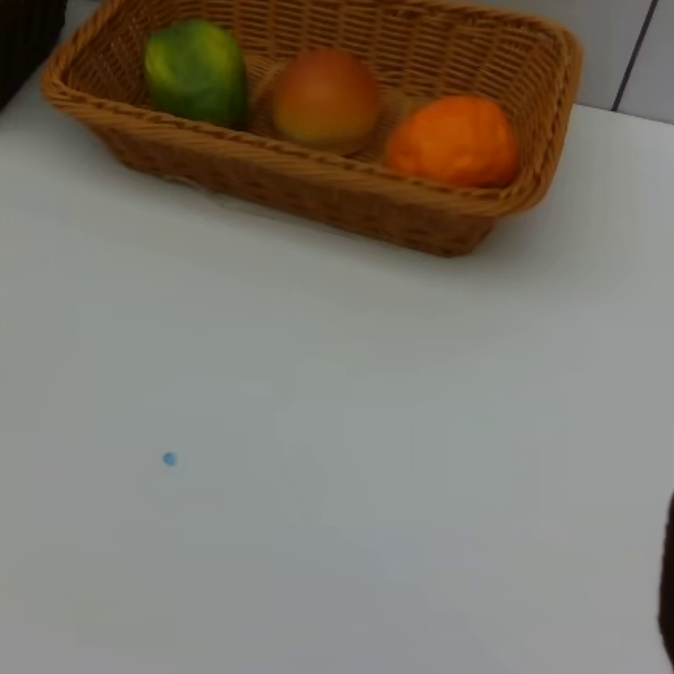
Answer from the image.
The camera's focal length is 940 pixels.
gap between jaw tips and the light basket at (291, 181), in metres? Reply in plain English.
Something like 0.407 meters.
